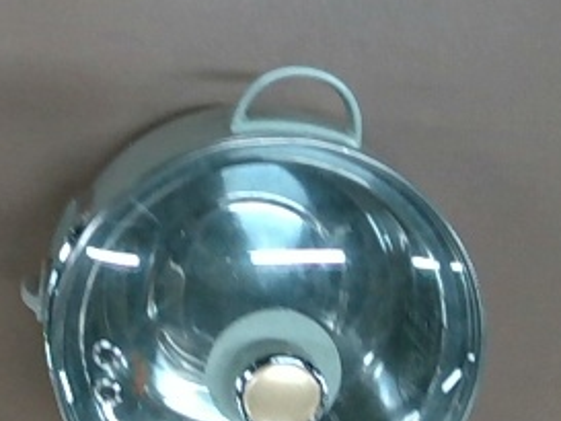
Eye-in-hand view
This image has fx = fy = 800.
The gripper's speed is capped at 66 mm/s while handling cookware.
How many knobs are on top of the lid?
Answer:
There is one knob on the lid.
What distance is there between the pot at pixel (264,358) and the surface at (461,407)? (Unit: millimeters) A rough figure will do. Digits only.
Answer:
139
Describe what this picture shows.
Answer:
A pot with pale green handles and a clear lid with a round knob sits on a plain brownish surface.
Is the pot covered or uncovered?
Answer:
The pot is covered by its lid.
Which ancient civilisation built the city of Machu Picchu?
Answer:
The Inca built Machu Picchu.
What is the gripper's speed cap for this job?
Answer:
66 mm/s
